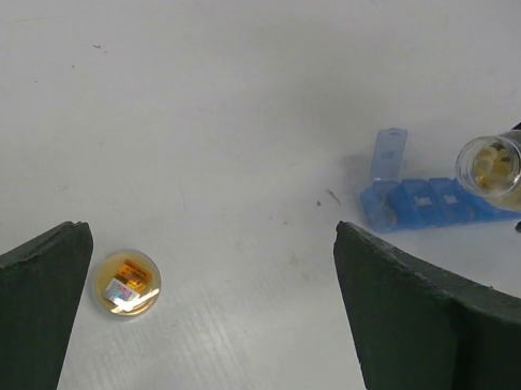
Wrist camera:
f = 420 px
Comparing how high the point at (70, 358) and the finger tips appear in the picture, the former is lower.
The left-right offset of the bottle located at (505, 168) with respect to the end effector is 17.2 cm to the right.
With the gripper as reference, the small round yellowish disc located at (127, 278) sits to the left.
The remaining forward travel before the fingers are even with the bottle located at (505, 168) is 8.2 cm.
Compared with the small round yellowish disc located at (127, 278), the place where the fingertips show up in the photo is higher.
